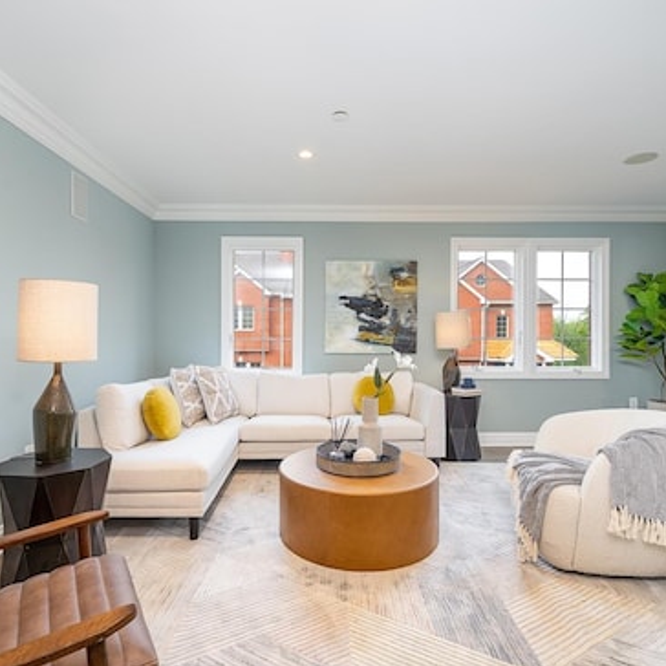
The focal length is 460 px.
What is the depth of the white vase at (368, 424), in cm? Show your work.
Edges: (370, 397), (369, 459)
Physical span ~ 38.1 cm
Span in pixels = sqrt((370 - 369)**2 + (459 - 397)**2) = 62 px
Distance = focal length * physical span / span in pixels = 460 * 38.1 / 62 = 282.7 cm
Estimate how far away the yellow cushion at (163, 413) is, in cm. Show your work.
Edges: (160, 385), (160, 441)
Physical span ~ 38.8 cm
Span in pixels = 441 - 385 = 56 px
Distance = focal length * physical span / span in pixels = 460 * 38.8 / 56 = 318.7 cm
